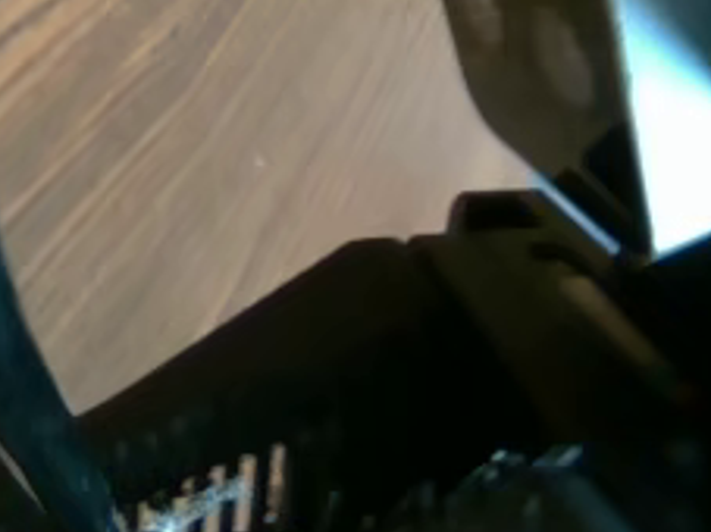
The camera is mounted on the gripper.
Query: Check if the spot at pixel (277,126) is closer to camera than the spot at pixel (220,514). (Y/N)
Result: N.
Query: is the spot at pixel (436,301) more distant from the lens than the spot at pixel (242,57)
(Y/N)
Result: N.
Query: camera to the spot at pixel (609,211) distance pls
I need it in metres.
Result: 0.115
